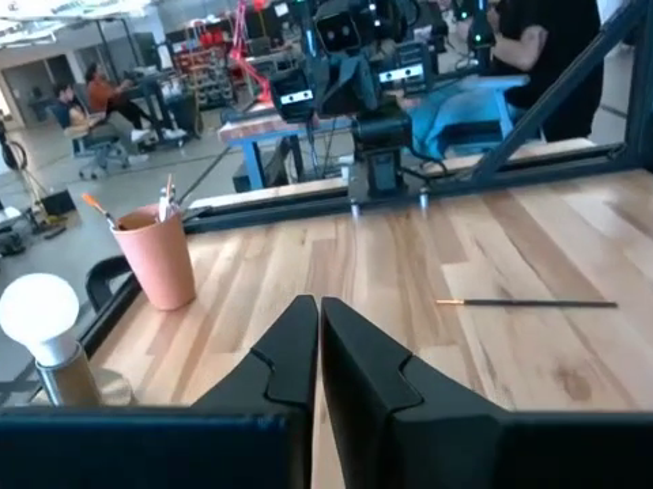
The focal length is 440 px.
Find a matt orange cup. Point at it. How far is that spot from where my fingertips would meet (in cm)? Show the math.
Where the fingertips would meet: at (319, 324), depth ≈ 11.0 cm
Matt orange cup: at (150, 239), depth ≈ 51.0 cm
Forward = object depth − fingertip depth = 51.0 − 11.0 = 40.0 cm
Right of the fingertips ≈ -15.9 cm
Down from the fingertips ≈ -2.8 cm
Total distance = √(forward² + right² + down²) = √(40.0² + (-15.9)² + (-2.8)²) = 43.1 cm
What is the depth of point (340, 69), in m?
0.47
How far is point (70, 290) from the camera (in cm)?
36.9
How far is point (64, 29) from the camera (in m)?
4.75
